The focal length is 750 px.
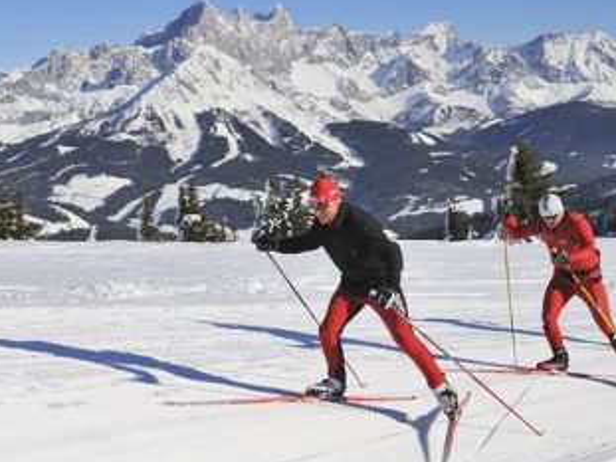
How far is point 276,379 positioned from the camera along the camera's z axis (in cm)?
765

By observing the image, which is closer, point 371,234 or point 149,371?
point 371,234

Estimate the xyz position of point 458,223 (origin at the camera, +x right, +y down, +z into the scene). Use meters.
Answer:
(15.15, -0.74, 75.22)

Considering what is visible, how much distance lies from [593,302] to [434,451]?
3.66 meters

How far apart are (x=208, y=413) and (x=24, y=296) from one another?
6803 millimetres

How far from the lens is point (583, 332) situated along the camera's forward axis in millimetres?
11311

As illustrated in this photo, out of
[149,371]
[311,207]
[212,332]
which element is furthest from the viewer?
[212,332]

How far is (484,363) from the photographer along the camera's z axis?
29.0 feet

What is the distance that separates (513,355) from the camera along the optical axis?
366 inches

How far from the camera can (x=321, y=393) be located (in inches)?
271

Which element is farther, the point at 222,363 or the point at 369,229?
the point at 222,363

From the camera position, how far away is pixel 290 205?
181 ft

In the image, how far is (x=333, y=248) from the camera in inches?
258

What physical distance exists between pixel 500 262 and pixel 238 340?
520 inches

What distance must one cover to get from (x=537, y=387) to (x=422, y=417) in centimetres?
188

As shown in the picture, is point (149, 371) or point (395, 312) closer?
point (395, 312)

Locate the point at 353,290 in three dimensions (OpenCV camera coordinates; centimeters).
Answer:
(41, 53, 664)

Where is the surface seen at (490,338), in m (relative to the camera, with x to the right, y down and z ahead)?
(2.60, 1.53, 10.61)

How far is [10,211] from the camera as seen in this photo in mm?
47212

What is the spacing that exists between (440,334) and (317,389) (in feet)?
14.2

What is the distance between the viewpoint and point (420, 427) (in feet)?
20.3

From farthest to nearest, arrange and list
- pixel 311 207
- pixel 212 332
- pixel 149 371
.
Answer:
pixel 212 332
pixel 149 371
pixel 311 207

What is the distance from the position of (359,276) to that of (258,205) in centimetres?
5238
